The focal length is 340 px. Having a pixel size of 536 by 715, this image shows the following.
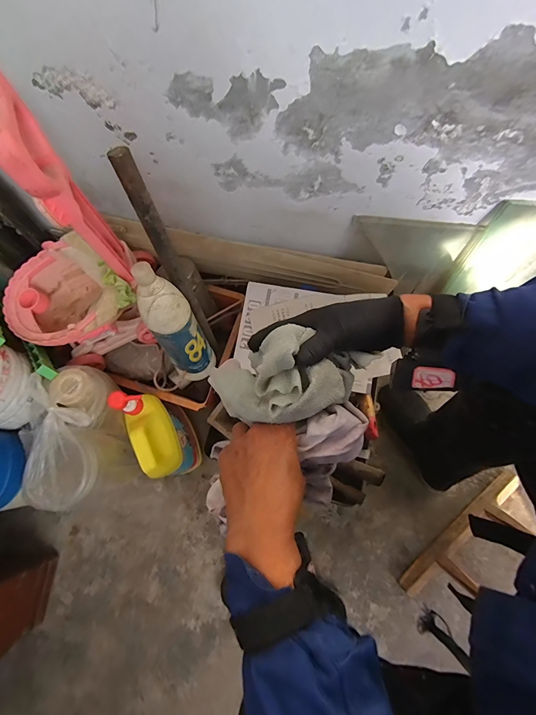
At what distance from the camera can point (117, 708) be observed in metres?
0.620

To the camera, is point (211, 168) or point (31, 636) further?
point (31, 636)

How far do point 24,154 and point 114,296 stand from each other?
0.740 ft

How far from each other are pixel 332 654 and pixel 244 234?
0.542 m

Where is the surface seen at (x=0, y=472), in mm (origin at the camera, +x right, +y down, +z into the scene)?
(-397, 171, 506)

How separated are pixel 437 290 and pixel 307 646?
56.7 cm

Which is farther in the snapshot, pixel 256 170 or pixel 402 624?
pixel 402 624

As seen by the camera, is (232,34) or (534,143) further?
(534,143)

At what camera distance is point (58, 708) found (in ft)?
2.019

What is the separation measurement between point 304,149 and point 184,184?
0.183 metres

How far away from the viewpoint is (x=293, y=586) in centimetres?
24.1

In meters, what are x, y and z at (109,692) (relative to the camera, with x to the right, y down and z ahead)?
(-0.294, 0.620, 0.631)

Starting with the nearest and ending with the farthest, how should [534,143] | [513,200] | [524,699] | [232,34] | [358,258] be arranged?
[524,699] < [232,34] < [534,143] < [513,200] < [358,258]

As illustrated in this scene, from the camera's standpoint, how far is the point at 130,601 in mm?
672

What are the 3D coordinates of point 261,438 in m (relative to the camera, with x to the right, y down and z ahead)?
(-0.005, 0.073, 0.306)

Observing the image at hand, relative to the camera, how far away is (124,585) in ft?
2.224

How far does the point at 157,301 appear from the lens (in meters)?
0.478

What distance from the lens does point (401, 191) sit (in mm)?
448

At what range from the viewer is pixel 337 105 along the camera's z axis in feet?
1.161

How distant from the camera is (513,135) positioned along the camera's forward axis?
1.176 feet

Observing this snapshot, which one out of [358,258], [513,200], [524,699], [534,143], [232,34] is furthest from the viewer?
[358,258]

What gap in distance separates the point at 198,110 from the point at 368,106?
18.3 centimetres

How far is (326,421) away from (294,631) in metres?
0.162
